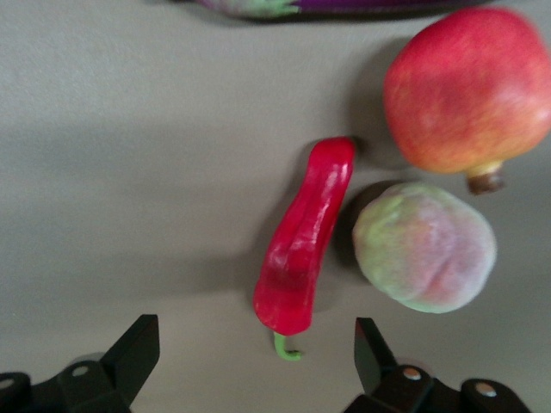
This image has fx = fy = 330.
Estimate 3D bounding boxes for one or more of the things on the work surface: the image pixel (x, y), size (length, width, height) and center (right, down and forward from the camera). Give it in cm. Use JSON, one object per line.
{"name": "green and pink peach", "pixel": [419, 244], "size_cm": [6.4, 6.3, 6.3], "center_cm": [8.3, 1.8, 19.9]}
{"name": "red chili pepper", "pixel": [284, 293], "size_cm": [13.9, 3.7, 3.9], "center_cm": [1.3, 2.4, 21.2]}

